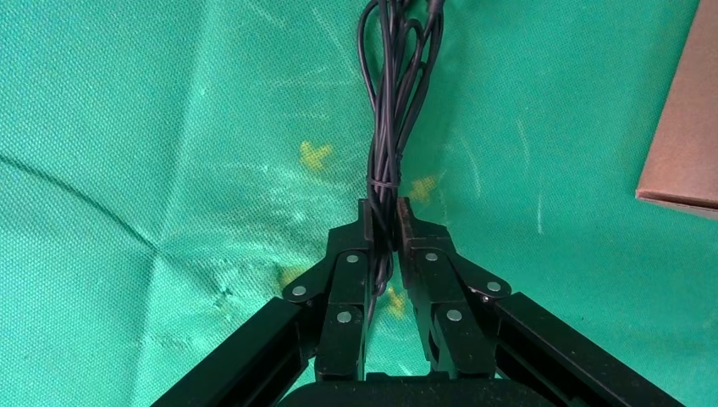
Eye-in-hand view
The point at 465,187 — depth? Round it. Reply in plain English.
Close to 7 inches.
I want to know how far the point at 418,197 is from the camera. Round it. Reply in plain English.
I'd estimate 7 inches.
Tell which is farther away: the point at 420,19 or the point at 674,175. Reply in plain English.
It would be the point at 674,175.
Say the depth of the point at 461,62. Round it. Reply in plain English.
Approximately 7 inches.
How far back from the lens is the point at 565,57? Round it. Reply in plain English.
Approximately 7 inches.
What is the distance between the camera and the point at 528,18? Round it. Reply in plain English.
It's 7 inches away.
